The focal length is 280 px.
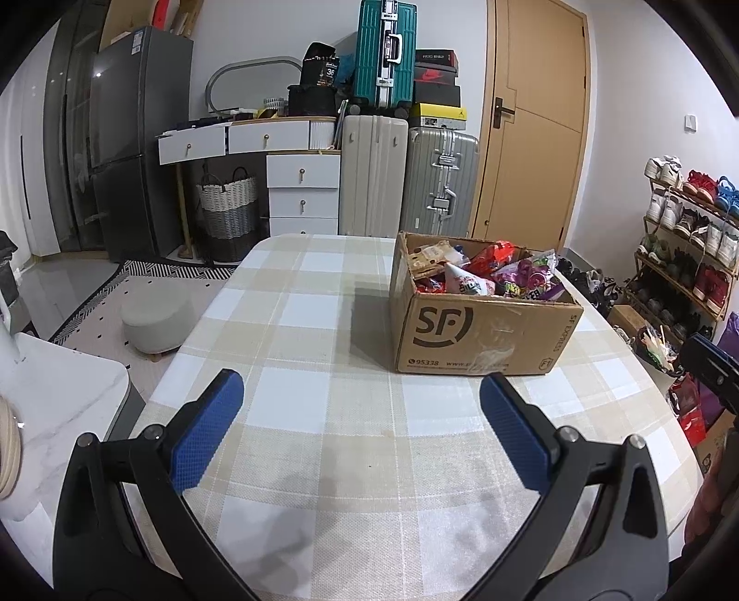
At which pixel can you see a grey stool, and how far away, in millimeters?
[154,316], 974 millimeters

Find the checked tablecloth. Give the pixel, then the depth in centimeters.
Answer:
(300, 351), 36.6 centimeters

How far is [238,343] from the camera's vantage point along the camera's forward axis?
1.200 ft

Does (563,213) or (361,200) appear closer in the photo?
(361,200)

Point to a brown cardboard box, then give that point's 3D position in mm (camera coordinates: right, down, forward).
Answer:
[480, 335], at (125, 47, 282)

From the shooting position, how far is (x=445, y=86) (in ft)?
4.548

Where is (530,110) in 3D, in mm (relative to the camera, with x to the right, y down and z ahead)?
(1471, -1590, 1806)

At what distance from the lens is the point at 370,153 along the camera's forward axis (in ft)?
4.930

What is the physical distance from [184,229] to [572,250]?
3666mm

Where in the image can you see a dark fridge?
[134,143]

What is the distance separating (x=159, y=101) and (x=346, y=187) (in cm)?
146.6

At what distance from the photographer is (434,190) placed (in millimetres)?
1593

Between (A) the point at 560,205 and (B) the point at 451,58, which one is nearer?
(B) the point at 451,58

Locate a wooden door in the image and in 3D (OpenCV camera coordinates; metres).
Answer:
[531, 120], at (1.492, -1.514, 1.855)

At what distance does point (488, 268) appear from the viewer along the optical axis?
37.1cm

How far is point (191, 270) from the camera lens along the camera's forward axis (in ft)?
5.576

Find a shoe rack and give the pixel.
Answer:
[688, 245]

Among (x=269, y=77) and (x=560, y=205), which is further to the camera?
(x=560, y=205)

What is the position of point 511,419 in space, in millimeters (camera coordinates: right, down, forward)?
(52, 45, 82)

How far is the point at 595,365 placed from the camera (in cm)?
32.6

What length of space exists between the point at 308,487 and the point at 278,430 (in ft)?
0.234

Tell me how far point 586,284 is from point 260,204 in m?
2.599

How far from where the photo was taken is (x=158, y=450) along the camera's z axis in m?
0.055
